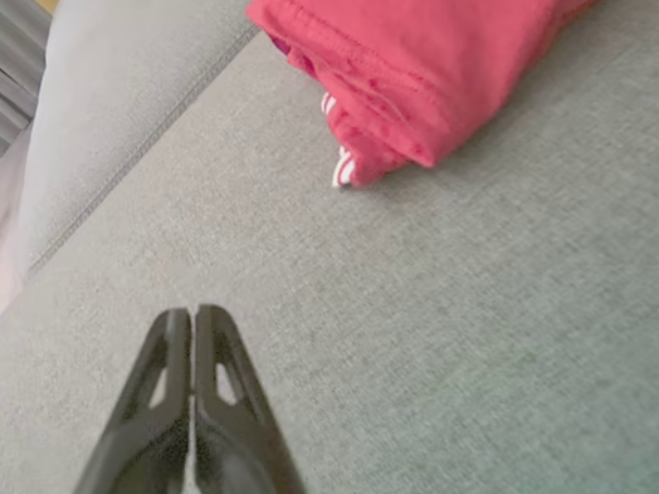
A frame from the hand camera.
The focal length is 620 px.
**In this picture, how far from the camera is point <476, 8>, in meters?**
around 0.211 meters

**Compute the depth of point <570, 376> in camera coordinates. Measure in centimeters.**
around 15.8 centimeters

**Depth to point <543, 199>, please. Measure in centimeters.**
around 19.0 centimeters

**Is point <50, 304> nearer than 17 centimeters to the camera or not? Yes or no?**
no

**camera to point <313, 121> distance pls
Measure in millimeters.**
around 284 millimeters

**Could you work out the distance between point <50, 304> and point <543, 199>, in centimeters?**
around 29.6 centimeters

